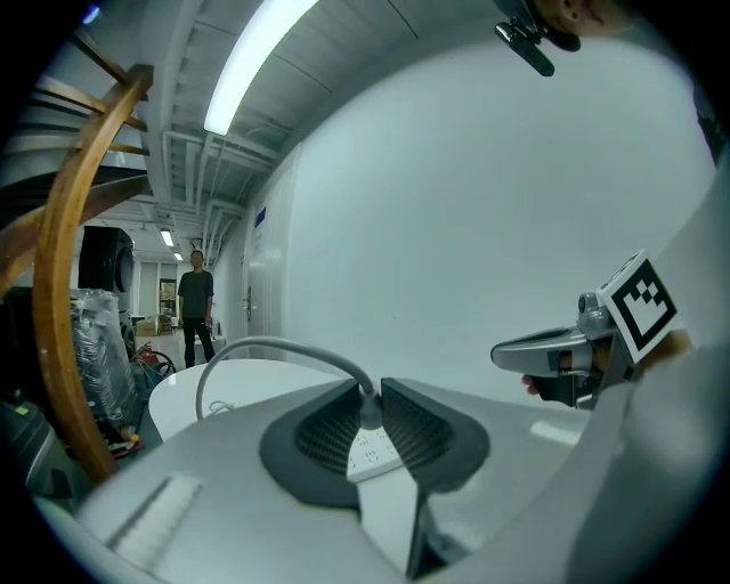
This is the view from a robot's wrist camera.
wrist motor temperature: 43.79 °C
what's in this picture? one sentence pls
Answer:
A fisheye view from a gripper over a white table in a workshop-like room, with a cable and power strip at the jaws, a second gripper carrying a square black-and-white marker on the right, and someone standing in the background on the left.
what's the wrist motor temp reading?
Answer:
43.79 °C
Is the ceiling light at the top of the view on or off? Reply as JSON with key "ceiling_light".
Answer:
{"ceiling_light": "on"}
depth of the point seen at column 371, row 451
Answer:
24.1 centimetres.
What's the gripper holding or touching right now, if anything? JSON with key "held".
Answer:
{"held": "plug end of a grey cable"}
